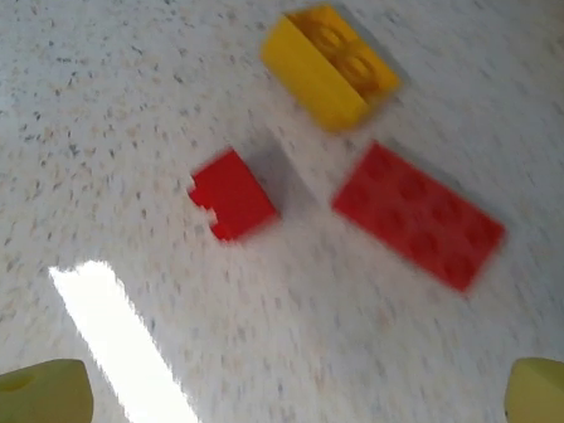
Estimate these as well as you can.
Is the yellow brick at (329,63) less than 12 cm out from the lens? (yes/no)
No
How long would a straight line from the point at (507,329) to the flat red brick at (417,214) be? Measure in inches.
2.5 in
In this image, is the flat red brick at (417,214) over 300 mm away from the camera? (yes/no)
No
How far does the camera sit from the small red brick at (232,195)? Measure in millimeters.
185 mm
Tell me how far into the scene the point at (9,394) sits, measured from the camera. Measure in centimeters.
7.6 cm
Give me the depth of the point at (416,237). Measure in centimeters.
19.1 cm
